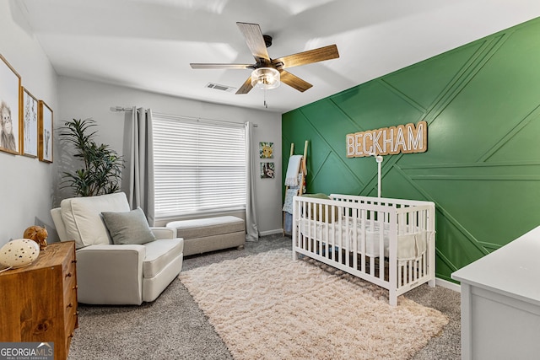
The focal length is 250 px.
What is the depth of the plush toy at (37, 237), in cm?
157.5
